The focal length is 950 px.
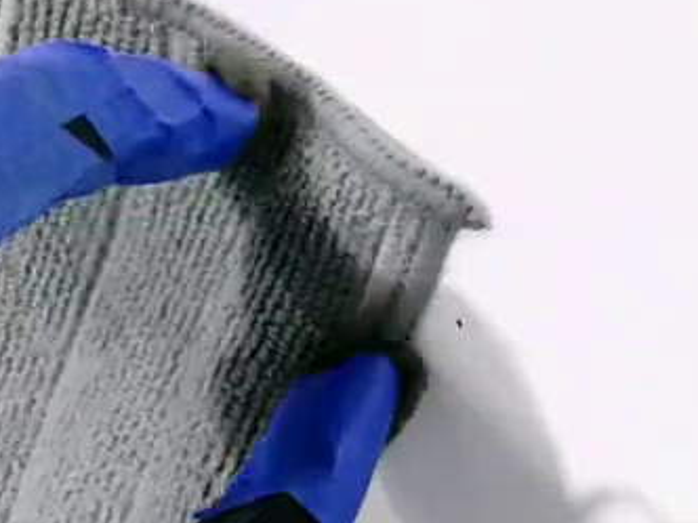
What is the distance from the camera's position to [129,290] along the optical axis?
0.166 meters

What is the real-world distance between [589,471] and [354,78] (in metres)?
0.064

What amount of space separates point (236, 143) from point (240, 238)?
0.018m

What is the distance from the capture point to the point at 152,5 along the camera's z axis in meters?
0.156

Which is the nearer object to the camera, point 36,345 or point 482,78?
point 482,78

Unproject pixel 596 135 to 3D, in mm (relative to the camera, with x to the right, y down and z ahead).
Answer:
(32, -16, 119)

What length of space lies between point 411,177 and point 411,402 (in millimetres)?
33

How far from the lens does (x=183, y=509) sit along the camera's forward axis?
0.169 metres

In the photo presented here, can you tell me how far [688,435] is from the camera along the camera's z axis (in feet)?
0.384

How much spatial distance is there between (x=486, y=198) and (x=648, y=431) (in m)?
0.038

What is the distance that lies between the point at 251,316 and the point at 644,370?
6.5 centimetres

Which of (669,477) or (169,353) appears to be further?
(169,353)

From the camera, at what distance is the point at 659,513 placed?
0.395 ft

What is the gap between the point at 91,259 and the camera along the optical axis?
0.555 ft

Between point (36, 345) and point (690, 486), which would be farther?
point (36, 345)

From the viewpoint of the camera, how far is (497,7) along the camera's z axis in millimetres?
124

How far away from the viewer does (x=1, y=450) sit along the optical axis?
0.187 m

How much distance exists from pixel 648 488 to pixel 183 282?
8.2cm

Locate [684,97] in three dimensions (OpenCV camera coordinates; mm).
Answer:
(41, -20, 112)

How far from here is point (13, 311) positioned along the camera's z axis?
18.1 cm

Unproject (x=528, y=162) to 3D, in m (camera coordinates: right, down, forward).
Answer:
(0.024, -0.013, 0.125)
